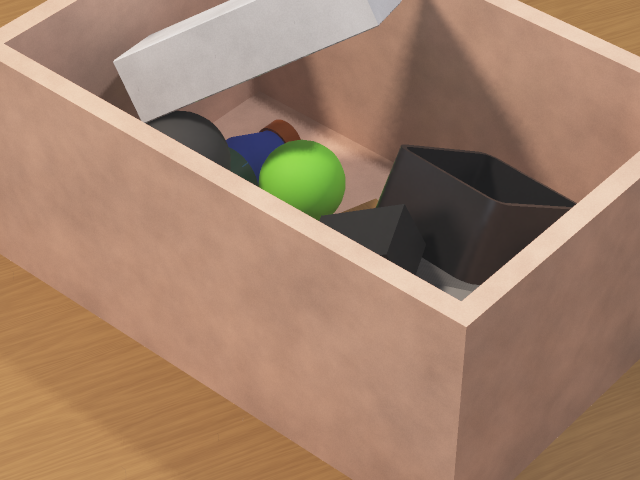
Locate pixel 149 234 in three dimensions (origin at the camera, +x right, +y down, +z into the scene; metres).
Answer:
(-0.102, -0.003, 1.172)

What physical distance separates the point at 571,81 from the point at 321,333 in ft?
0.817

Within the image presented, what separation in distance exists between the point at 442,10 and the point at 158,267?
257mm

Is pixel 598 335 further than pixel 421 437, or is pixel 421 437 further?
pixel 598 335

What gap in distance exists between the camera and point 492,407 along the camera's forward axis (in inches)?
42.83

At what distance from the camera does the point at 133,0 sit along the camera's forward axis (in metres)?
1.279

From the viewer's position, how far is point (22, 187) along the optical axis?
1244mm

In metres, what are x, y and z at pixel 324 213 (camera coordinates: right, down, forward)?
(0.003, -0.017, 1.263)

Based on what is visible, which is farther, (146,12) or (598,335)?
(146,12)

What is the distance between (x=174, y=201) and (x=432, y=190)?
0.151 m

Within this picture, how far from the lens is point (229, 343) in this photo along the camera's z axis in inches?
46.23

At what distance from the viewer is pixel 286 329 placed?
1.126m

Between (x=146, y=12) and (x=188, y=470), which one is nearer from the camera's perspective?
(x=188, y=470)

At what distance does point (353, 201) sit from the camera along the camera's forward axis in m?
1.349

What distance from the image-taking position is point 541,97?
49.19 inches

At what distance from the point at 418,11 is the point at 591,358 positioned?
0.266m

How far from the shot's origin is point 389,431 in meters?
1.109

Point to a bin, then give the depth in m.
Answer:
(466, 214), 1.134 m
